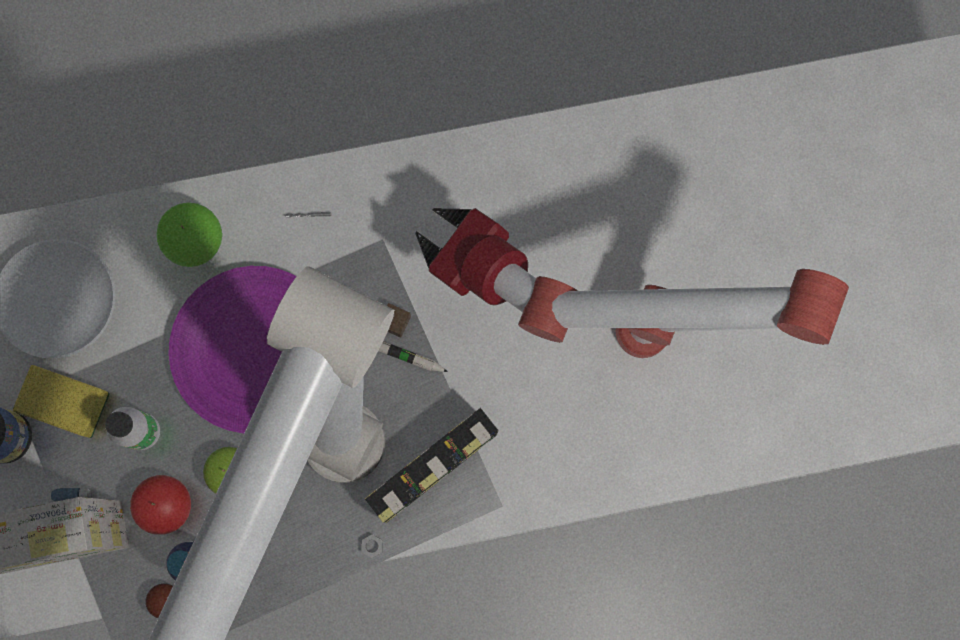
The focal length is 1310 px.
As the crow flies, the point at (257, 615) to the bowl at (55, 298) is 0.5 metres.
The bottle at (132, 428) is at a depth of 1.6 metres.
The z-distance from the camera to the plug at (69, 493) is 1.6 metres.
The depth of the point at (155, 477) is 1.6 metres.
